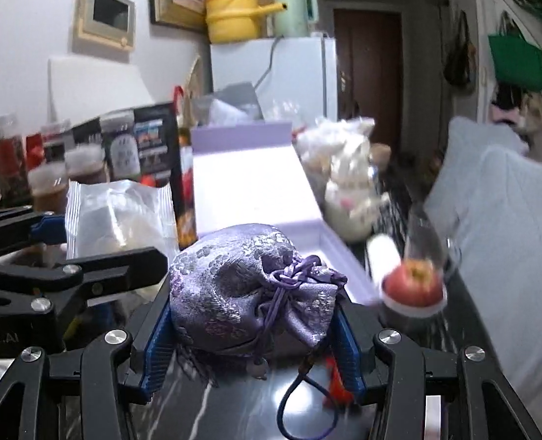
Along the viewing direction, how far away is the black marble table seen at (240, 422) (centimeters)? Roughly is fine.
Its depth is about 26 cm.

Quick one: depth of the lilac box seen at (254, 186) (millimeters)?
The lilac box seen at (254, 186) sits about 576 mm away.

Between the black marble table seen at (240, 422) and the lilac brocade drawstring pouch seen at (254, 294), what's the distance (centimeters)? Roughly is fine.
It comes to 26 cm.

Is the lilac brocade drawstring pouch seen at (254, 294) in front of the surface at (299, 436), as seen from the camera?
yes

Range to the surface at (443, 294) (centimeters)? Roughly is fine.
34 cm, roughly.

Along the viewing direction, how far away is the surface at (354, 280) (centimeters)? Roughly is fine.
That's 42 cm.

